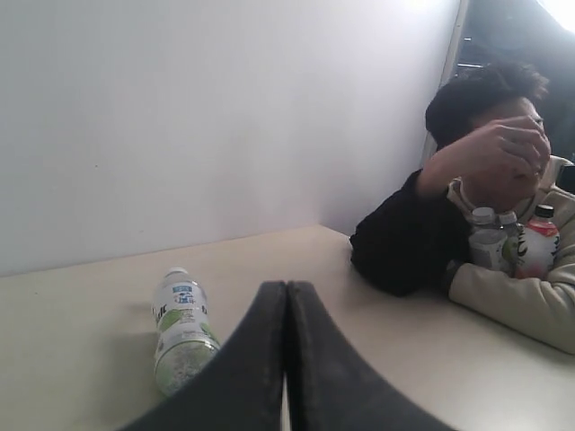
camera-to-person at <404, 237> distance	770mm
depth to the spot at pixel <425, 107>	1343mm
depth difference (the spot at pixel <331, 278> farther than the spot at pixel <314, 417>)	790mm
